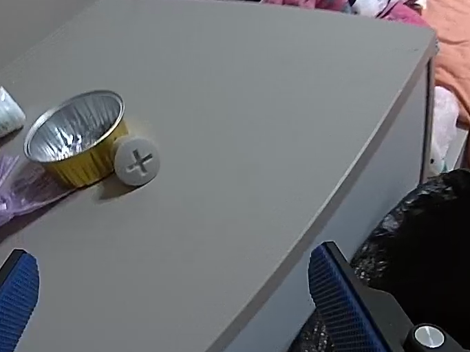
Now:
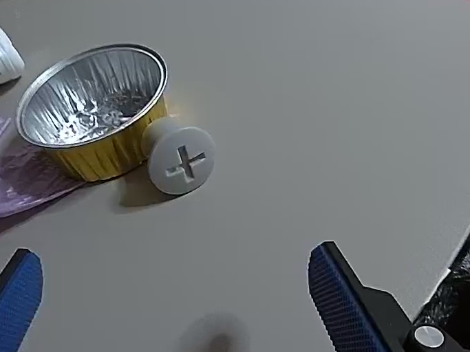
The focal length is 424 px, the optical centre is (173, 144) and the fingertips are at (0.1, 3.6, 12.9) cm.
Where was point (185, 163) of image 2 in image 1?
[139, 162]
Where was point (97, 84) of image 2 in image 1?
[80, 122]
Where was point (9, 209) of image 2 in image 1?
[24, 210]
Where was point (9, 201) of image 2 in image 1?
[24, 206]
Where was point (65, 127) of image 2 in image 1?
[59, 154]
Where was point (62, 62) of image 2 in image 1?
[53, 109]
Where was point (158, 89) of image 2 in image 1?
[119, 115]
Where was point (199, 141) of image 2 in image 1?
[146, 146]
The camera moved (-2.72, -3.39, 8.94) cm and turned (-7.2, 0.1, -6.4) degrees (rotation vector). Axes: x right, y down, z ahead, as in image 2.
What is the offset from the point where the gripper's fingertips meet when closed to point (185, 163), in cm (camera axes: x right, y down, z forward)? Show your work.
Match in image 1: (139, 162)
Lens distortion: small
Corrected for the turn = (139, 162) rotated by (7.2, -0.1, 6.4) degrees = (139, 105)
Disparity in y = 105 − 163 = -58 px
Pixels from centre = 105 − 144 = -39 px
Depth = (focal length × move down − pixels from centre × move ahead) / disparity = (424 × (-3.39) − (-39) × 8.94) / (-58) = (-1437.36 − (-348.66)) / (-58) = -1088.7 / (-58) = 18.8 cm
Right of the camera = (x − centre x) × depth / focal length = (185 − 173) × 18.8 / 424 = 0.5 cm
Down from the camera = (y − centre y) × depth / focal length = (163 − 144) × 18.8 / 424 = 0.8 cm
From the fingertips = (right, down, depth) − fingertips = (0.5, 0.8, 18.8) − (0.1, 3.6, 12.9) = (0.4, -2.8, 5.9) cm
Would closing now pinch that exact spot? no
